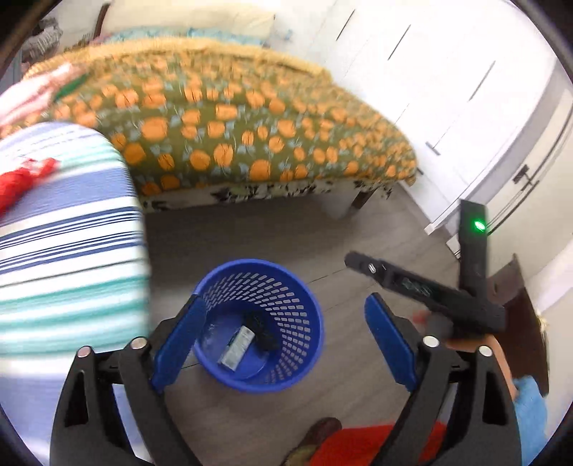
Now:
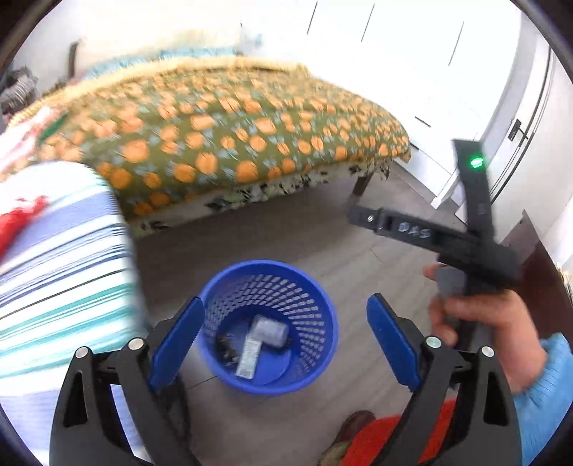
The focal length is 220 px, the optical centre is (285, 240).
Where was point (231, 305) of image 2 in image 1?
[222, 297]
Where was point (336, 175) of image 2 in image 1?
[340, 187]
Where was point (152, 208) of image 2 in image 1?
[161, 190]
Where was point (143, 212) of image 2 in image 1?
[152, 192]
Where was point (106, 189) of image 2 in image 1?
[122, 165]
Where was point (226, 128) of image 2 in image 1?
[248, 123]
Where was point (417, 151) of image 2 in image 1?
[421, 175]
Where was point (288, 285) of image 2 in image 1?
[281, 288]
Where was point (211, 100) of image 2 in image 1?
[237, 91]
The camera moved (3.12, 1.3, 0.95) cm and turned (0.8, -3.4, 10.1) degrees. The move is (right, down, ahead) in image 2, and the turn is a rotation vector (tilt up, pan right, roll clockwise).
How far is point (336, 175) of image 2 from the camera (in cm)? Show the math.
In image 1: (340, 187)
Lens distortion: small
Without the rotation = (340, 187) rotated by (-0.8, 3.4, -10.1) degrees = (344, 179)
Disparity in x = 344 - 336 = 8 px, too small to triangulate
Depth ≈ 82.3 cm
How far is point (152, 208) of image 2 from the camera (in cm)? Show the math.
In image 1: (161, 190)
Lens distortion: too large to triangulate
Depth ≈ 38.1 cm
